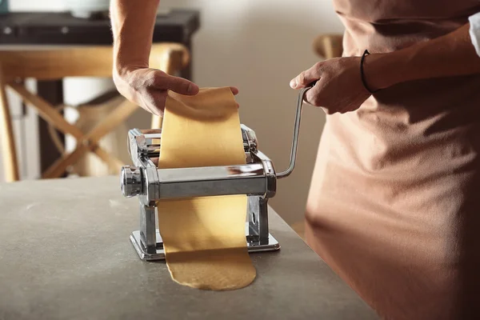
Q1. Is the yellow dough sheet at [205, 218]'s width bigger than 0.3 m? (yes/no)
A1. No.

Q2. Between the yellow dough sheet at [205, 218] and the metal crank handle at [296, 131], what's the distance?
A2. It's about 0.19 m.

